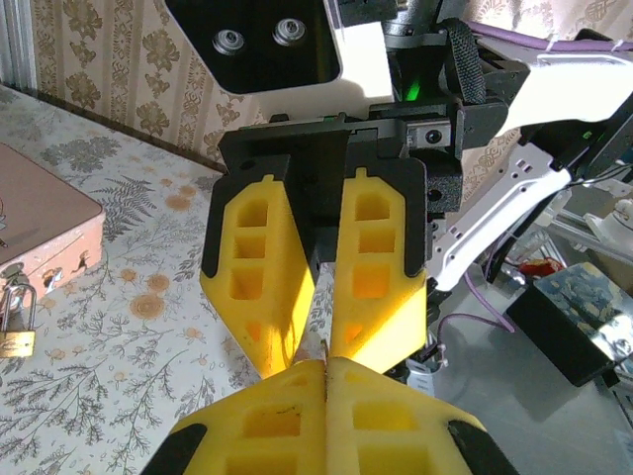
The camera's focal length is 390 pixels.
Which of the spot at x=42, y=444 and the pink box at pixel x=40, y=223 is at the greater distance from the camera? the pink box at pixel x=40, y=223
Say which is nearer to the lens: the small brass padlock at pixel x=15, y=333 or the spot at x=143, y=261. the small brass padlock at pixel x=15, y=333
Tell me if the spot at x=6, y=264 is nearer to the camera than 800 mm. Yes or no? yes
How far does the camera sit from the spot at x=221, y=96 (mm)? 724 mm
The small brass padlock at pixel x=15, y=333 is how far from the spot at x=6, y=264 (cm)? 7.1 cm
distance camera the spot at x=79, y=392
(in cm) 38.6 cm
